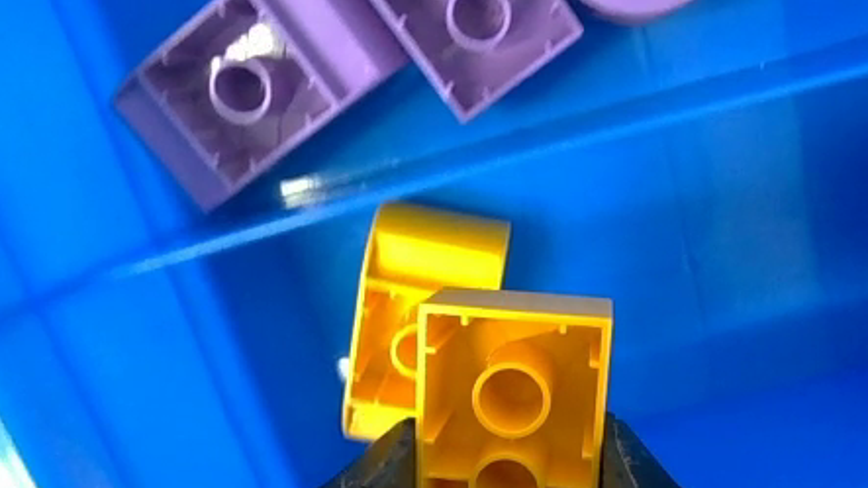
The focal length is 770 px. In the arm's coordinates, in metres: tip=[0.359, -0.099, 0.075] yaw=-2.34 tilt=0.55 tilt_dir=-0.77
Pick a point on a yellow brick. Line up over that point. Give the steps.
Yellow brick: pixel (512, 375)
Where the gripper would land: (509, 436)
Gap right in the image ~ 0.001 m
Gap up in the image ~ 0.016 m
Image right, in the arm's axes = (cos(yaw), sin(yaw)) = (cos(-2.34), sin(-2.34)) = (-0.696, -0.718)
Image up, in the arm's axes = (-sin(yaw), cos(yaw)) = (0.718, -0.696)
Move = gap right * image right + gap up * image up = 0.001 * (-0.696, -0.718) + 0.016 * (0.718, -0.696) = (0.011, -0.012) m
Goal = tip + move = (0.359, -0.099) + (0.011, -0.012) = (0.370, -0.111) m
Distance to move = sqrt(0.011**2 + (-0.012)**2) = 0.016 m
Lined up already (within 0.02 m)? 0.016 < 0.02, so yes
